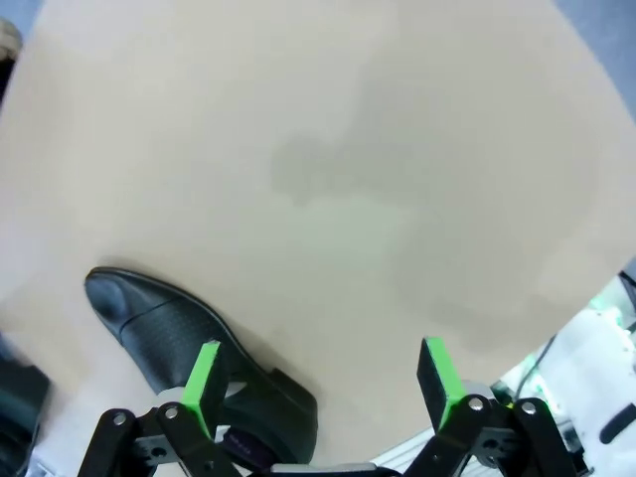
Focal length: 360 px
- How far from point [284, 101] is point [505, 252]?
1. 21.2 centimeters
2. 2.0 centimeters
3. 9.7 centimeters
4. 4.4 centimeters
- 1.
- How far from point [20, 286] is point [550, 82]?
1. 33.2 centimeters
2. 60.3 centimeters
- 2.
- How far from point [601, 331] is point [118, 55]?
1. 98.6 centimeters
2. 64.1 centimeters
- 2.
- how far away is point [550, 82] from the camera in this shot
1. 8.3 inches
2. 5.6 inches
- 1.
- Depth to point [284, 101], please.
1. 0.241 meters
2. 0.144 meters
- 1.
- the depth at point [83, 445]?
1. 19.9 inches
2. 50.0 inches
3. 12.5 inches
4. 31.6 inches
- 1.
